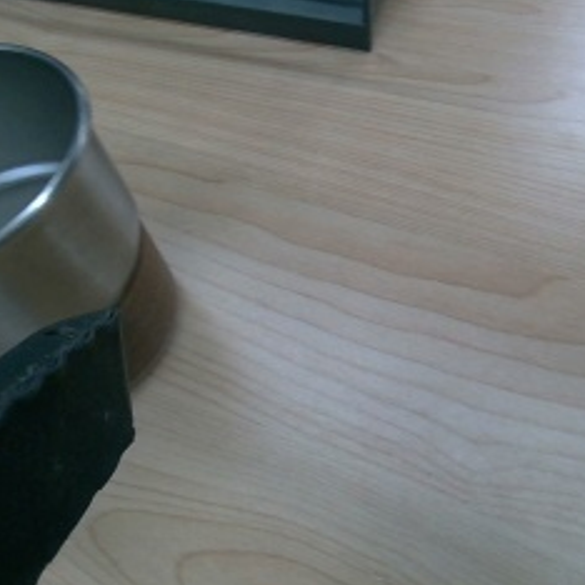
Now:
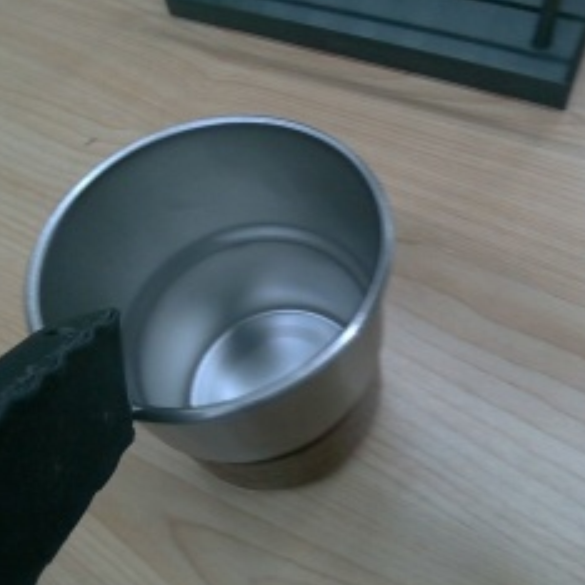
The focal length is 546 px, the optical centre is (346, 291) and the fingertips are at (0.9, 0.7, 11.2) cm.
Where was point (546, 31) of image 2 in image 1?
out of view
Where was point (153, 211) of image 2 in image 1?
out of view
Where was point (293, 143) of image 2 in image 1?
[31, 71]
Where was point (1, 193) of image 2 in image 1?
out of view
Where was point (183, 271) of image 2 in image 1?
out of view
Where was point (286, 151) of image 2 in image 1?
[28, 80]
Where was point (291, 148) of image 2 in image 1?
[32, 77]
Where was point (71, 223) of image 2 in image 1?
out of view
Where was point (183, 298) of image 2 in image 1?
out of view
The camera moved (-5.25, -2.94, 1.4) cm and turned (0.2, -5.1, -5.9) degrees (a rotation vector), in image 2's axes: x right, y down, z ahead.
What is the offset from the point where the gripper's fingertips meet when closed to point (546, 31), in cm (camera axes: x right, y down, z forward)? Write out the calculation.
Match in image 1: out of view, so can't triangulate
Depth by eye ≈ 23.5 cm
Right of the camera = (x - centre x) × depth / focal length = (546 - 346) × 23.5 / 546 = 8.6 cm
Down from the camera = (y - centre y) × depth / focal length = (31 - 291) × 23.5 / 546 = -11.2 cm
From the fingertips = (right, down, depth) - fingertips = (8.6, -11.2, 23.5) - (0.9, 0.7, 11.2) = (7.7, -11.9, 12.3) cm
Is that point where the fingertips would close? no
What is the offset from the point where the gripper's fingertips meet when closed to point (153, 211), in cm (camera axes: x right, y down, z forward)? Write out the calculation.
Match in image 1: out of view, so can't triangulate
Depth by eye ≈ 14.9 cm
Right of the camera = (x - centre x) × depth / focal length = (153 - 346) × 14.9 / 546 = -5.3 cm
Down from the camera = (y - centre y) × depth / focal length = (211 - 291) × 14.9 / 546 = -2.2 cm
From the fingertips = (right, down, depth) - fingertips = (-5.3, -2.2, 14.9) - (0.9, 0.7, 11.2) = (-6.2, -2.9, 3.7) cm
Is that point where the fingertips would close? no
